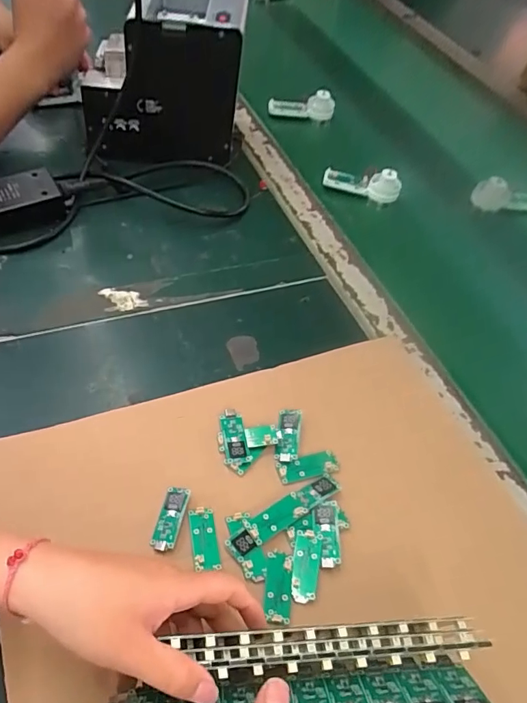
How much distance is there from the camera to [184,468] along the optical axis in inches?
14.62

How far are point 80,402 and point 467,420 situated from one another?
342mm

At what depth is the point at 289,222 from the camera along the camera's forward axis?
0.604 m

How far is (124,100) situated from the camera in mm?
591

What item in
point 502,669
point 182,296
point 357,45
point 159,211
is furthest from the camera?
point 357,45

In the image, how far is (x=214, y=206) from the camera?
59.4 centimetres

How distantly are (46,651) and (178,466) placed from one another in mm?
165

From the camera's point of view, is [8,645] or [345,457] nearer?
[8,645]

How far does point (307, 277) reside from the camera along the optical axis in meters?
0.549

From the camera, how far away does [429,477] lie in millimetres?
414

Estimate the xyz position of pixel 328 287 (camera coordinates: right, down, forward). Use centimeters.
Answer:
(6.1, -5.8, 54.5)

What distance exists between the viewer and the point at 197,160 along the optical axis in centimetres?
63.0

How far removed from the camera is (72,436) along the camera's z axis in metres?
0.370

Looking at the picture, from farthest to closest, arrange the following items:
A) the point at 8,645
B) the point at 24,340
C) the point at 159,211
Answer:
the point at 159,211 > the point at 24,340 > the point at 8,645

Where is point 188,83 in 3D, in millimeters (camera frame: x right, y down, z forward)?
(-94, -288, 591)

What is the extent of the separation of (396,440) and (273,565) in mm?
161

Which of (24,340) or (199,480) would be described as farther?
(24,340)

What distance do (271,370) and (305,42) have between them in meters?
0.855

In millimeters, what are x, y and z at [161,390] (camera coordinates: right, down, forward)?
(-94, 38, 414)

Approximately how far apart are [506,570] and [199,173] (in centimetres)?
53.4

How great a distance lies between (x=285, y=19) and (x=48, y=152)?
25.84 inches

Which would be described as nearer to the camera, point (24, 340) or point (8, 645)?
point (8, 645)

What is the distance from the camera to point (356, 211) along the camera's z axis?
684 millimetres
